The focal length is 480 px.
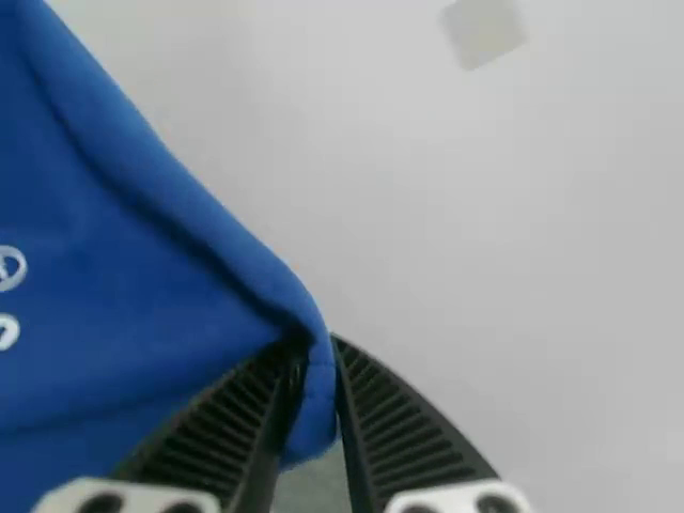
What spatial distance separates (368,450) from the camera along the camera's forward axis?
88mm

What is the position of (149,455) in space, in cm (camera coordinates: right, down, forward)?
(-3.5, 3.4, 8.3)

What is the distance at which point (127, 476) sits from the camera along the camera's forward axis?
7.8 cm

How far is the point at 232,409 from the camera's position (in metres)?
0.10

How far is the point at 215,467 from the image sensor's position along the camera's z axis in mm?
82

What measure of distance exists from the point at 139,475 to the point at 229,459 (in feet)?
0.05

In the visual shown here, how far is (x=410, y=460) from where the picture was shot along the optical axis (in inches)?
3.39

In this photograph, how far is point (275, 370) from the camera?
0.11 m

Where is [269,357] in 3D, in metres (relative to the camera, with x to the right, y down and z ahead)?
(-0.020, 0.024, 0.115)

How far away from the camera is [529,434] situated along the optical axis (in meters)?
0.23

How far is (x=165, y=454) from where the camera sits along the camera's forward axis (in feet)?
0.27

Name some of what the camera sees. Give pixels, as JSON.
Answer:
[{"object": "shirt", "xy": [128, 299]}]

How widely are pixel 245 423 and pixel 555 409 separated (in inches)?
7.51
